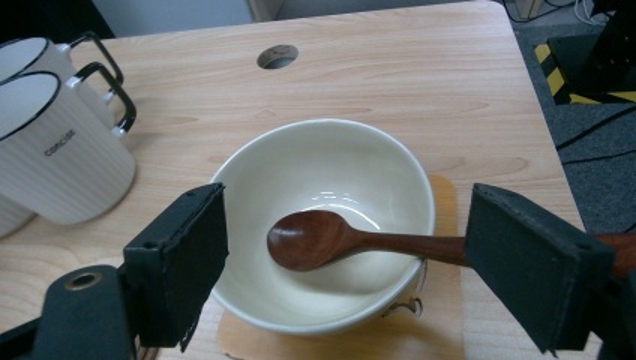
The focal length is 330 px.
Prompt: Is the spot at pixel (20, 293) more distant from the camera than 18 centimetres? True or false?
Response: true

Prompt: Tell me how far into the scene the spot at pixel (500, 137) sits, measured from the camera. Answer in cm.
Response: ~24.9 centimetres

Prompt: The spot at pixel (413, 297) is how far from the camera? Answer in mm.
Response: ~189 millimetres

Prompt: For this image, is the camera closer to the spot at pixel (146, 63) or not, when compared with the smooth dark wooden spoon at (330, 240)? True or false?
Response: false

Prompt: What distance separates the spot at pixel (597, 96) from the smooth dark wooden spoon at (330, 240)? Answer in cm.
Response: ~124.1 centimetres

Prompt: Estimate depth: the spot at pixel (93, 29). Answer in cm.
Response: ~139.5 centimetres

